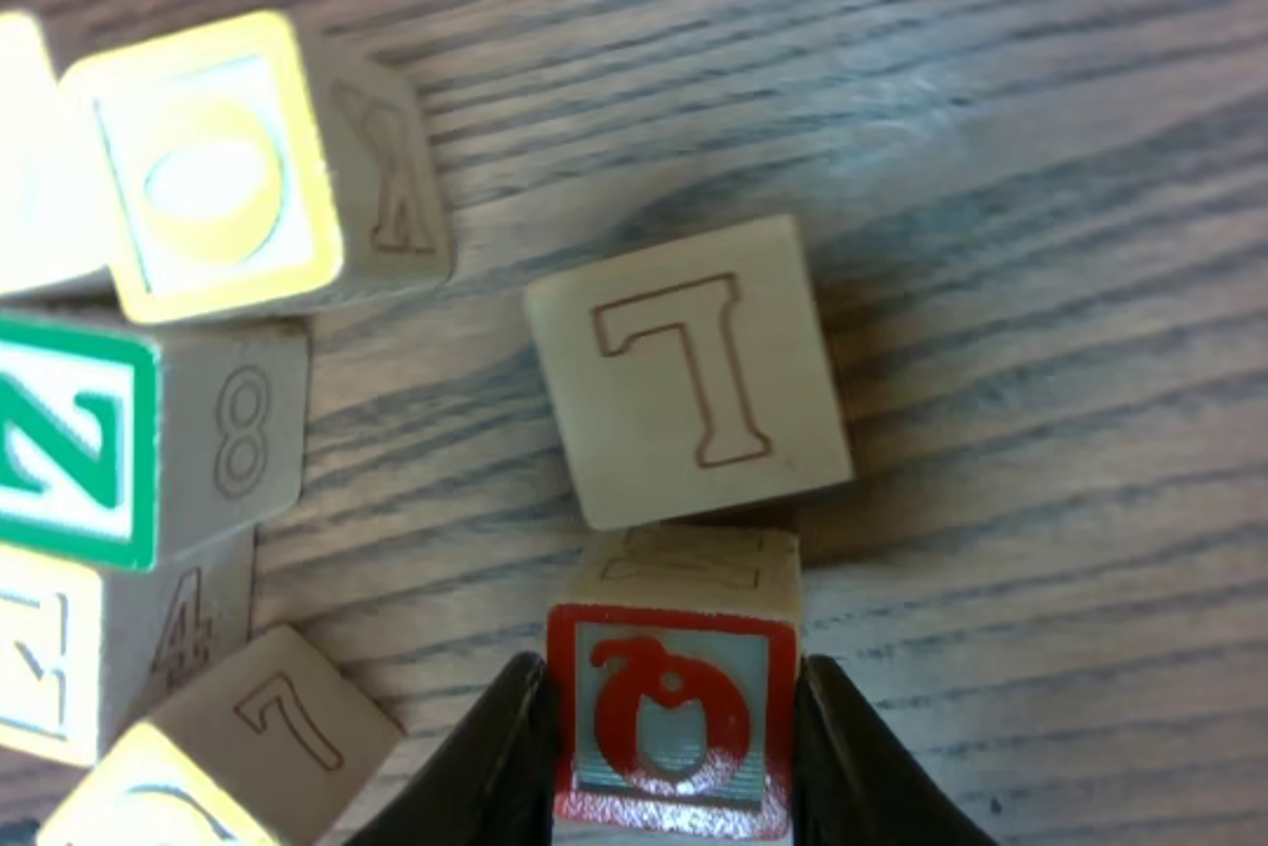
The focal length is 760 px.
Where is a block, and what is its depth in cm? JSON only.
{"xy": [123, 426], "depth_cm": 9.3}
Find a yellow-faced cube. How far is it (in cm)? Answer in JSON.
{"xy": [71, 642], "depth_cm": 10.0}
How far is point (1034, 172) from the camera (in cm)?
10.1
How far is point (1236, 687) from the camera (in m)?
0.11
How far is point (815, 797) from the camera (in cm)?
7.8
